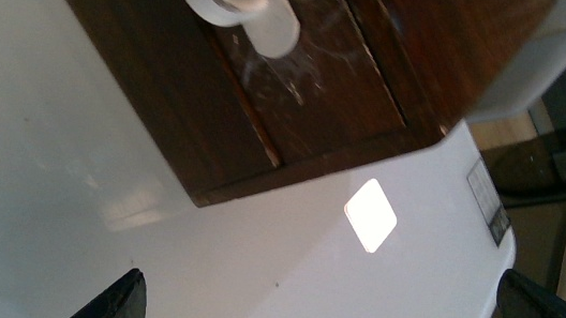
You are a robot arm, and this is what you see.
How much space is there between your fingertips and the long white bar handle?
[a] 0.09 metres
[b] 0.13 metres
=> b
